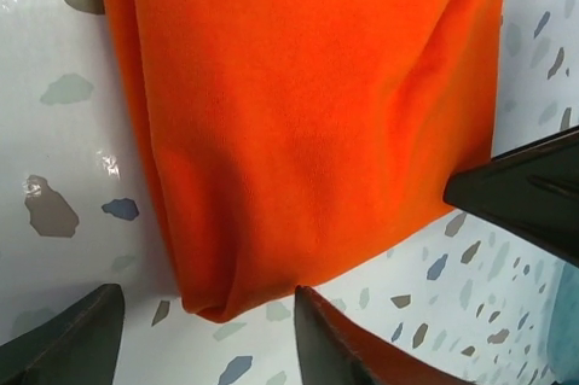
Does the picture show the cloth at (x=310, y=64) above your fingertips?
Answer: Yes.
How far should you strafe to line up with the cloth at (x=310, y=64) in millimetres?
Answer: 30 mm right.
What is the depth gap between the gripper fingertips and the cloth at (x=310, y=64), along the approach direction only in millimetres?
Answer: Around 36 mm.
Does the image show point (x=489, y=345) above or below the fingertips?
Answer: Below.
